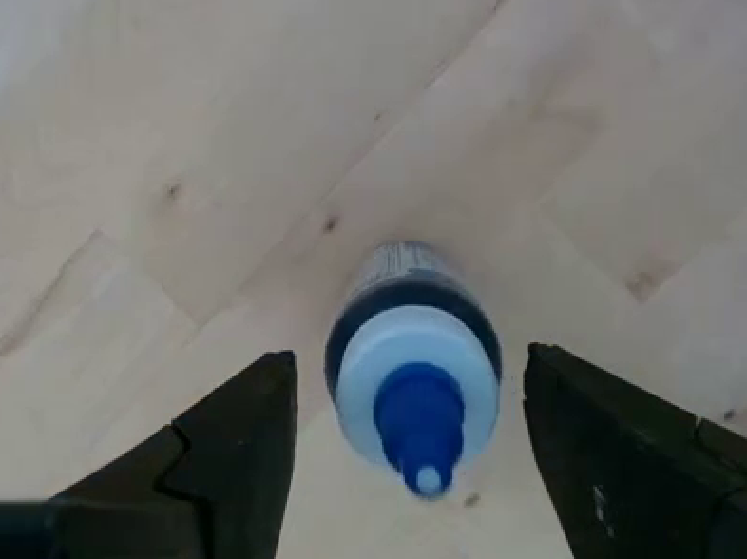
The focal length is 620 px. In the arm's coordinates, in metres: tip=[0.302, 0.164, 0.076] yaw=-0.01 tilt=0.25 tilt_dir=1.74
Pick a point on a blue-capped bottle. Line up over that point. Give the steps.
Blue-capped bottle: at (415, 369)
Where the gripper would land: (406, 362)
Error right in the image ~ 0.001 m
Error up in the image ~ 0.001 m
Image right, in the arm's axes = (cos(yaw), sin(yaw)) = (cos(-0.01), sin(-0.01)) = (1.000, -0.010)
Image up, in the arm's axes = (-sin(yaw), cos(yaw)) = (0.010, 1.000)
Move = error right * image right + error up * image up = 0.001 * (1.000, -0.010) + 0.001 * (0.010, 1.000) = (0.001, 0.001) m
New position = tip + move = (0.302, 0.164) + (0.001, 0.001) = (0.303, 0.165) m
Length of the move = sqrt(0.001**2 + 0.001**2) = 0.001 m
Already lined up (within 0.02 m)? 0.001 < 0.02, so yes
